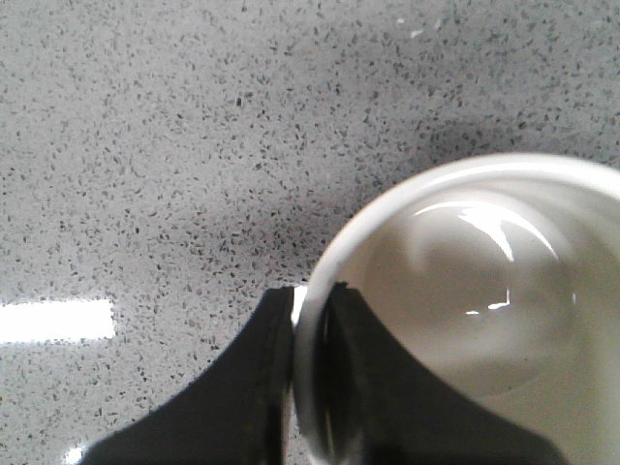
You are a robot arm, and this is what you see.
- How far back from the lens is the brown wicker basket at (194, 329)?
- brown wicker basket not found
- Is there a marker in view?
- no
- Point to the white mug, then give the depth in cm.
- (475, 320), 17.8 cm
